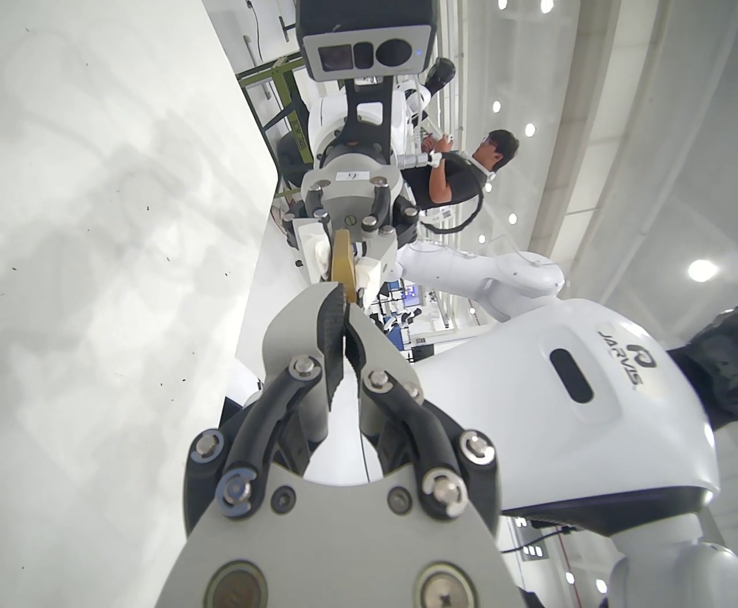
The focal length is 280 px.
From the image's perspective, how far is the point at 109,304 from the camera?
20.7 centimetres

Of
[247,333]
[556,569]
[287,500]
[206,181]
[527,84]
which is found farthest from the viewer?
[556,569]

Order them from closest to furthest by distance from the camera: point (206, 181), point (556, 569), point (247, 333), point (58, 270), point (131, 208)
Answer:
point (58, 270) < point (131, 208) < point (206, 181) < point (247, 333) < point (556, 569)

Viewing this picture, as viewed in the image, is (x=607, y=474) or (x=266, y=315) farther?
(x=266, y=315)

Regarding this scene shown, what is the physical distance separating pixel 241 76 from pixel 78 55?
1.702 metres

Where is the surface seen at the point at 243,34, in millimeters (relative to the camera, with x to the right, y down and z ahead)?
(-869, -2262, 2120)

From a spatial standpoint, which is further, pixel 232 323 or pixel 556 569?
pixel 556 569

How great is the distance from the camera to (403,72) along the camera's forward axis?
0.475 ft

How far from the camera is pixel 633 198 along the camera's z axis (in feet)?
8.517

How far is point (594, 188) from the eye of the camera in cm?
306.6

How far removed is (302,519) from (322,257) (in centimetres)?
10.1

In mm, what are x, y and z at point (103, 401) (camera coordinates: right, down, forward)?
(-177, 68, 188)

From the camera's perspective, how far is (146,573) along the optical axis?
0.185 metres

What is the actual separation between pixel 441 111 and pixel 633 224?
134.43 inches

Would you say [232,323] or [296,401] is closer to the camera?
[296,401]

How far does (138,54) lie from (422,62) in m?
0.324

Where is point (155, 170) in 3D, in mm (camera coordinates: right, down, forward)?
(-200, -142, 275)

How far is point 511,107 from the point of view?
3.812m

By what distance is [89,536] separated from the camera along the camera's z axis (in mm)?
156

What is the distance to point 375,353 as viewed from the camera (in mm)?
99

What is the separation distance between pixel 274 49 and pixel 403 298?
3.895 m

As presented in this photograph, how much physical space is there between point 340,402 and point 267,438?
0.344m

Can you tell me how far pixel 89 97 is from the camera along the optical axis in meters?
0.207
